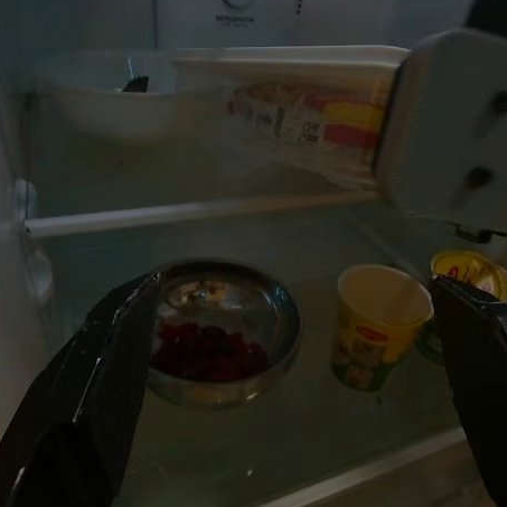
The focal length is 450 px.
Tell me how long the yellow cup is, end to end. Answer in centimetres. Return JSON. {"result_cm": 11.8}
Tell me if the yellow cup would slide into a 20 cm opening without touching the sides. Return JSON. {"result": true}
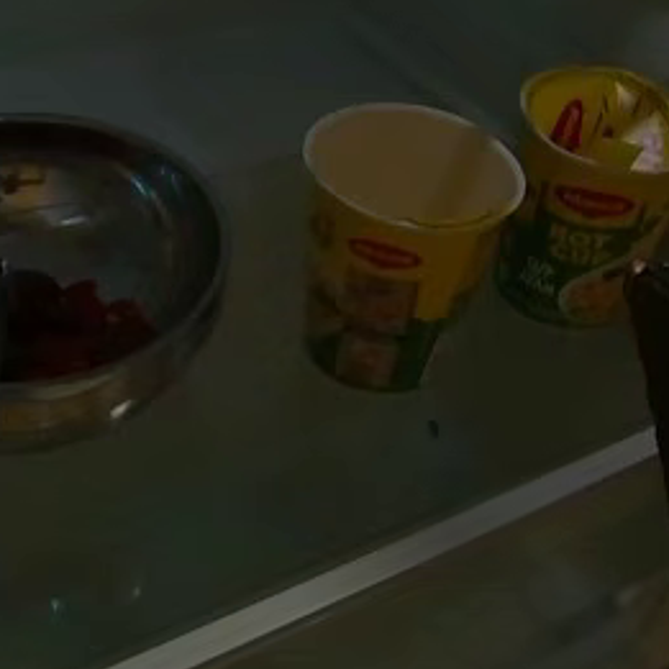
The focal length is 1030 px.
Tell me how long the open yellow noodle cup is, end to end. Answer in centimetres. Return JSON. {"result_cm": 11.9}
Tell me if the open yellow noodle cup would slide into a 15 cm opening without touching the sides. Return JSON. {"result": true}
